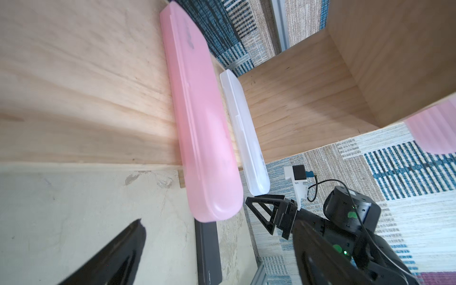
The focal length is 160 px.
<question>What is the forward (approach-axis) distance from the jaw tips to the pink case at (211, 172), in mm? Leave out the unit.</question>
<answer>39</answer>
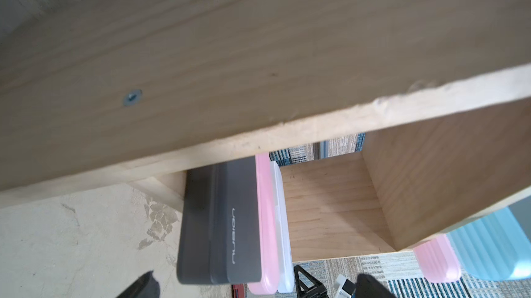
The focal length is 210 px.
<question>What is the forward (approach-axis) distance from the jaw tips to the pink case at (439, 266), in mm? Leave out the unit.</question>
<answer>122</answer>
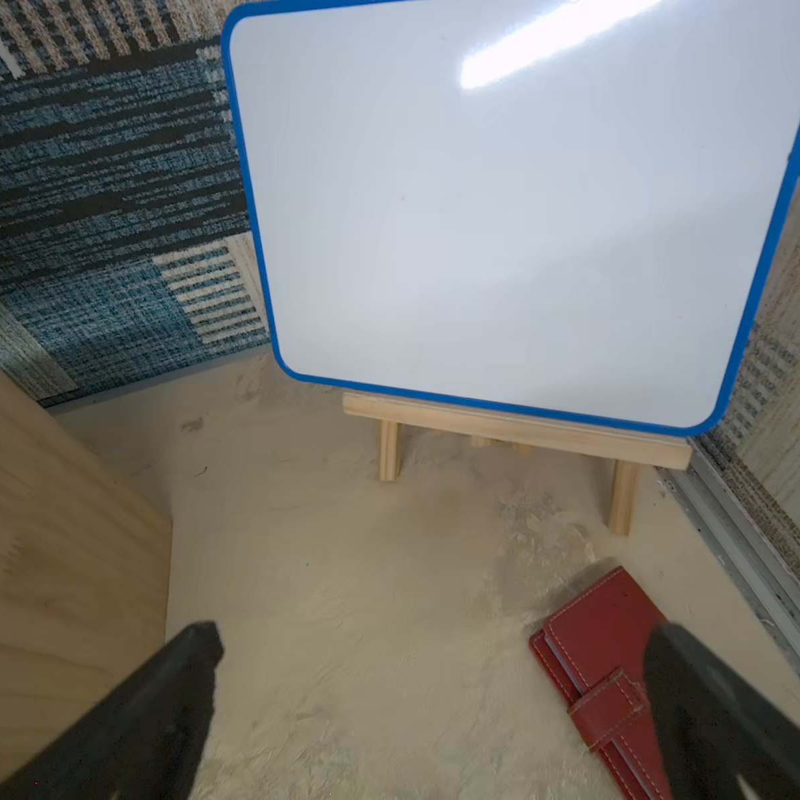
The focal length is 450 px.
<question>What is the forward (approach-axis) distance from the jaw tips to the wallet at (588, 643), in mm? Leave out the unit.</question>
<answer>118</answer>
